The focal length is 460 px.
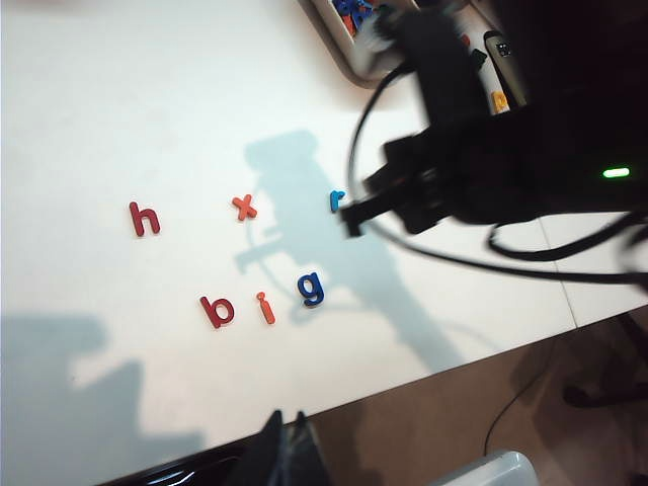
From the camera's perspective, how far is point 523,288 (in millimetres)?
586

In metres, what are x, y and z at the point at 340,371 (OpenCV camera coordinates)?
(0.008, 0.126, 0.458)

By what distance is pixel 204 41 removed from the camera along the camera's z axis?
0.50 m

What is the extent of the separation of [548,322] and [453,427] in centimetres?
89.6

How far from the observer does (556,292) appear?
1.986 ft

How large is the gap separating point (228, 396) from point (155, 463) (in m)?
0.07

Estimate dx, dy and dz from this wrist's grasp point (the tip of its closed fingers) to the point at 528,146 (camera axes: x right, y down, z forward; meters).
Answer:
(0.095, -0.081, 0.108)

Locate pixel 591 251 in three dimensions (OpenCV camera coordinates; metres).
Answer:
(0.365, 0.010, 0.652)

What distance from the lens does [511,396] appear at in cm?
147.4

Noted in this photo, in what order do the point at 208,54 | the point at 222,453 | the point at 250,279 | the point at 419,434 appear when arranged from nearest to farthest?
the point at 222,453, the point at 250,279, the point at 208,54, the point at 419,434

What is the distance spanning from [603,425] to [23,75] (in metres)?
1.86

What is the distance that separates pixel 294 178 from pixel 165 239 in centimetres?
15.0

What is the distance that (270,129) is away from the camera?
1.653 ft

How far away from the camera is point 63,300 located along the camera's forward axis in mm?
381

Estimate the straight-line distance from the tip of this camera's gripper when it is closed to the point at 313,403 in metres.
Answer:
0.36

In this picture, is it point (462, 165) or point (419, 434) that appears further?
point (419, 434)

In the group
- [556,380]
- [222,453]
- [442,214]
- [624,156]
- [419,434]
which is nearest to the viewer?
[624,156]

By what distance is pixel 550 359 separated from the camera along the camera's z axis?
1580mm

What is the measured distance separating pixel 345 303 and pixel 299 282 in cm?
5.5

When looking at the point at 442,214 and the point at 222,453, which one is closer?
the point at 442,214

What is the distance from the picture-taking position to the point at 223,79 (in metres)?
0.50

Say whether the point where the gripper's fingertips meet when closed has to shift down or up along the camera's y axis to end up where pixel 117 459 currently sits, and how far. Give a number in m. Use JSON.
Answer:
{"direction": "down", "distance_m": 0.132}

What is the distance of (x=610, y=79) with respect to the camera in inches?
6.35

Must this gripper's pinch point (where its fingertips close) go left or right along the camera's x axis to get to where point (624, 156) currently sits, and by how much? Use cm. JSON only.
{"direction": "right", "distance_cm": 11.8}

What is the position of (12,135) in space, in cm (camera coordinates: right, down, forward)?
(-27.8, -9.5, 40.0)

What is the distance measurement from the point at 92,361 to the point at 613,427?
178.3cm

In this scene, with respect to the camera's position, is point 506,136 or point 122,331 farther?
point 122,331
